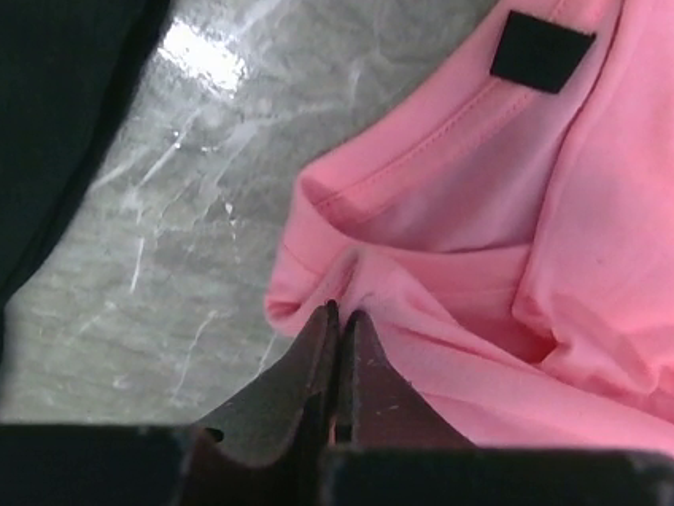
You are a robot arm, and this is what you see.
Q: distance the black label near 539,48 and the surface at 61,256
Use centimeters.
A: Approx. 14.6 centimeters.
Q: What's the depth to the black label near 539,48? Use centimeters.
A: Approx. 15.1 centimeters.
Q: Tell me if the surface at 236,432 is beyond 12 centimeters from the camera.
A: No.
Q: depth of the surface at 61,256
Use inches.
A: Approx. 7.4 inches.
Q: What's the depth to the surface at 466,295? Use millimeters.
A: Approx. 188 millimeters.
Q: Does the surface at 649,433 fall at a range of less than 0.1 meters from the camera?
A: No.
